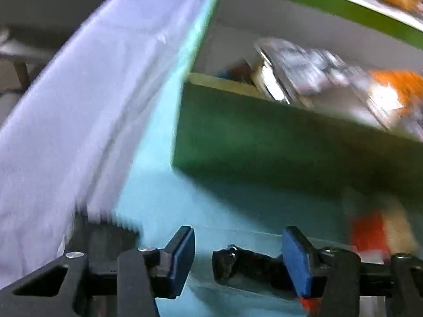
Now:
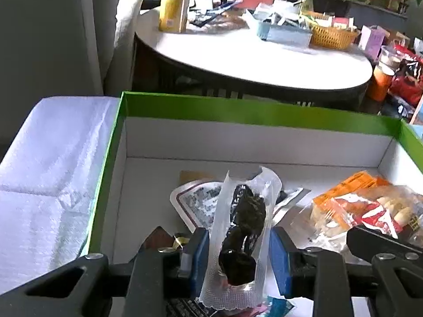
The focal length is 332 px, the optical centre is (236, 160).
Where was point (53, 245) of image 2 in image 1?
[145, 64]
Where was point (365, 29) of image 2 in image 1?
out of view
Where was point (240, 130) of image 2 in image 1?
[319, 16]
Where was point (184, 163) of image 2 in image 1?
[265, 35]
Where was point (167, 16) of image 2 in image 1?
out of view
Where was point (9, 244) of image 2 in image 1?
[103, 59]
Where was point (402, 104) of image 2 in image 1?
out of view
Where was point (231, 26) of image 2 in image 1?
out of view
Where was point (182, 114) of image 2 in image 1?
out of view
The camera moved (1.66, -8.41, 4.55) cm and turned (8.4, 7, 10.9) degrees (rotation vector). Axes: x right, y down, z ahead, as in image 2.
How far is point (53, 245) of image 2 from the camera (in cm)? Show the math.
Same point in image 1: (145, 64)
Lens distortion: too large to triangulate
Estimated depth ≈ 20.8 cm
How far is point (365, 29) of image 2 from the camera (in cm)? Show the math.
Same point in image 1: out of view, so can't triangulate
Estimated depth ≈ 234.3 cm
